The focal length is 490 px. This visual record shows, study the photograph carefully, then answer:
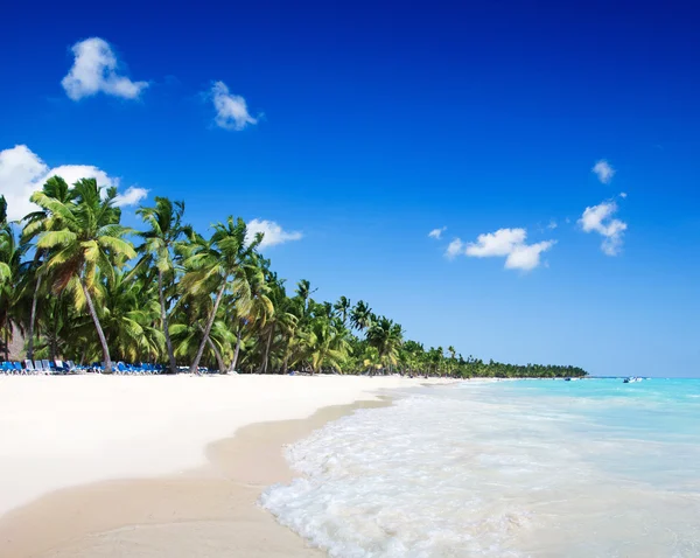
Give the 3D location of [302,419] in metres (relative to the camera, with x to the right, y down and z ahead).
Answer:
(-1.47, 4.38, 15.23)

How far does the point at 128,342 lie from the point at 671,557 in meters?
31.0

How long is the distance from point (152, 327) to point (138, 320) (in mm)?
5514

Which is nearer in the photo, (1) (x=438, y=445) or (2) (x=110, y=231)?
(1) (x=438, y=445)

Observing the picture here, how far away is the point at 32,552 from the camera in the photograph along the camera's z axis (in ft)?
13.6

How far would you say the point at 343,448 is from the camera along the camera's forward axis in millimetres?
9828

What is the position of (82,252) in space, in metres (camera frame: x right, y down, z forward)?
(-11.94, -1.17, 21.78)

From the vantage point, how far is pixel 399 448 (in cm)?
1001

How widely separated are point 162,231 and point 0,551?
2594 centimetres

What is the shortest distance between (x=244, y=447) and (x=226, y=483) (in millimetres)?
2971

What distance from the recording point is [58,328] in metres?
33.0

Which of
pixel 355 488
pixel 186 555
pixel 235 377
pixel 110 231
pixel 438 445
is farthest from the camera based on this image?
pixel 235 377

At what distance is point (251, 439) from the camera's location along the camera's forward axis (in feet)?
35.0

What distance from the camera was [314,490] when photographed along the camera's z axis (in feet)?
21.5

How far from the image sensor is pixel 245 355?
5119cm

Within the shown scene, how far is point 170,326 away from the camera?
35.6m

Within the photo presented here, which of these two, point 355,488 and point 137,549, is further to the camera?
point 355,488

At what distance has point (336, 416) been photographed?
16.8 meters

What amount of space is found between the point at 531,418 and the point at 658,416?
25.1 ft

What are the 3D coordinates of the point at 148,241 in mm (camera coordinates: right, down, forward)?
(-11347, -2138, 27547)

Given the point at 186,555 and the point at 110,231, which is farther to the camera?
the point at 110,231

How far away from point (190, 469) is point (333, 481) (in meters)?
2.19

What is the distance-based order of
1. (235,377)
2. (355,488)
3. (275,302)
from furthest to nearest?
1. (275,302)
2. (235,377)
3. (355,488)
